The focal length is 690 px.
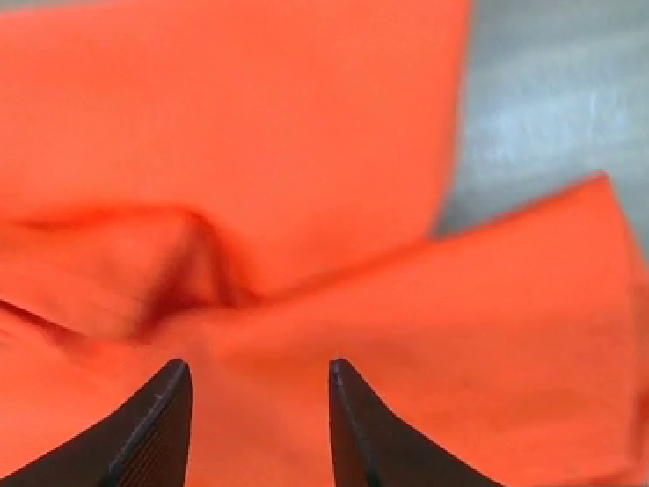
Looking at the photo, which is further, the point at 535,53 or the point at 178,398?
the point at 535,53

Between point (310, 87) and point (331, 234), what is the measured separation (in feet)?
0.17

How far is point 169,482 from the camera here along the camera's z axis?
0.354ft

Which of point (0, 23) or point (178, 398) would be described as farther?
point (0, 23)

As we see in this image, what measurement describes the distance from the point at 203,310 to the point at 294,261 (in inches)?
1.46

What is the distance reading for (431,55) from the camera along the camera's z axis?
0.23 meters

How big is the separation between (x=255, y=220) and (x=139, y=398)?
130 mm

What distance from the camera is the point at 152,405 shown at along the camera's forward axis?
0.371 ft

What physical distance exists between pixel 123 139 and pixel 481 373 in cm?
14.8

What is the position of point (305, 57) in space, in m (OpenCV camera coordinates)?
(-0.007, -0.062, 0.236)

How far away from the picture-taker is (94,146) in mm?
244

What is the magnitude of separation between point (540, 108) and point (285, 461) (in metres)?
0.15

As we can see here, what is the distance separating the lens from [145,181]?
0.24m

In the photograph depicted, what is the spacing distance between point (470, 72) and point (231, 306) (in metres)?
0.12

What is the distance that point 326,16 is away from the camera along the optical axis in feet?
0.77

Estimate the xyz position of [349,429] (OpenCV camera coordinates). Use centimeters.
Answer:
(0.4, 2.8, 10.4)

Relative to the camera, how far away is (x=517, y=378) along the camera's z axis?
231 millimetres

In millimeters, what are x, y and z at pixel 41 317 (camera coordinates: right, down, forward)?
(-101, 26, 239)

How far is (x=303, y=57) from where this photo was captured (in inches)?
9.30

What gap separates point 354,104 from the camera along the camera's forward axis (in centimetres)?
23.6

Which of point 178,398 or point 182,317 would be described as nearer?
point 178,398
